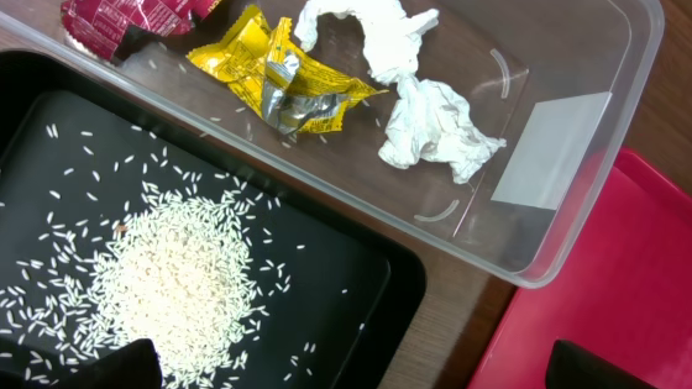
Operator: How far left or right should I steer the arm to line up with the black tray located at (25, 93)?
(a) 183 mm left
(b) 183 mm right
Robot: a
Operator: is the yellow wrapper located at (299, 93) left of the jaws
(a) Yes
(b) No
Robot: a
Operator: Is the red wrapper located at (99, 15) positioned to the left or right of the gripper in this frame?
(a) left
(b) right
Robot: a
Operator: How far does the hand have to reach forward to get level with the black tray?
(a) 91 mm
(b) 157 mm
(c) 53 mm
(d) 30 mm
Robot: b
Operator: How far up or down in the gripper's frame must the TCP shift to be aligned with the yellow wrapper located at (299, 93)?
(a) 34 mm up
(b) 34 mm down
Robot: a
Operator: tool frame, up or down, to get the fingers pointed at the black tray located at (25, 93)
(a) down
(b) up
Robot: b
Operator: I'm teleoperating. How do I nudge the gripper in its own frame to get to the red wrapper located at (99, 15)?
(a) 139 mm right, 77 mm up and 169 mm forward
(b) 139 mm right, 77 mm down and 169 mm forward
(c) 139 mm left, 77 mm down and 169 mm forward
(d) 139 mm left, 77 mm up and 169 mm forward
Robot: d
